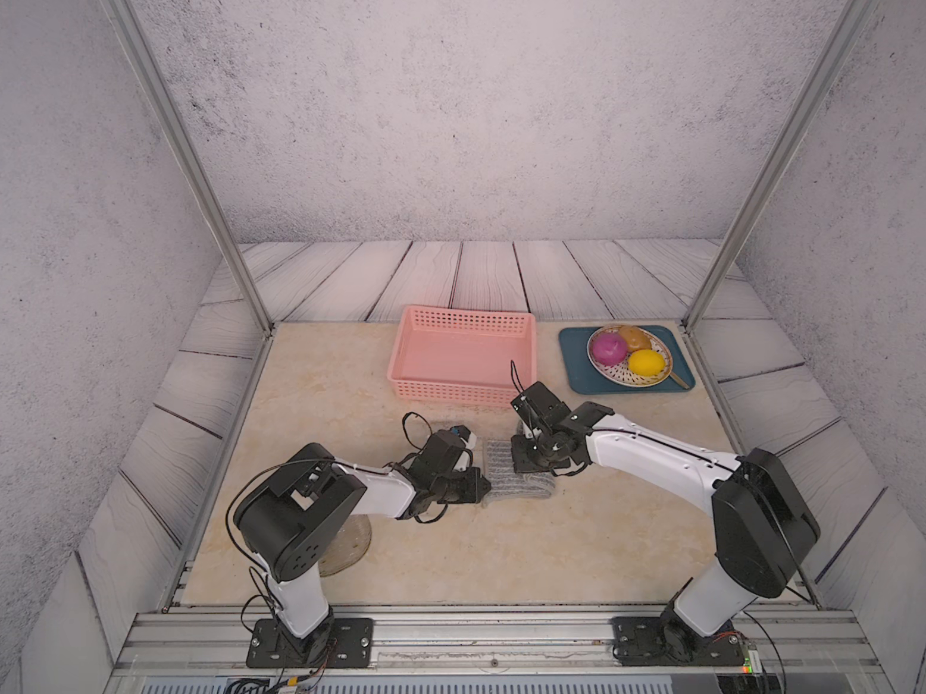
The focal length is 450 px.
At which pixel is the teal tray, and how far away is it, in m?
(573, 342), 1.177 m
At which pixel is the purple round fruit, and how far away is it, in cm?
(607, 347), 108.9 cm
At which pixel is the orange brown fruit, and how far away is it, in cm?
(634, 338), 111.8 cm
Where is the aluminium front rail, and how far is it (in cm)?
(538, 643), 75.7 cm
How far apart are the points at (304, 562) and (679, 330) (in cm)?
112.4
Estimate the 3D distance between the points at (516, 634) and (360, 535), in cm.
32.8
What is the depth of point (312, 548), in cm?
48.6
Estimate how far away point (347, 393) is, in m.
1.093
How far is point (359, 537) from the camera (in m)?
0.864
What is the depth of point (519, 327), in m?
1.178
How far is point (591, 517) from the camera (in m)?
0.892
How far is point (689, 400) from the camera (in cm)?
107.6
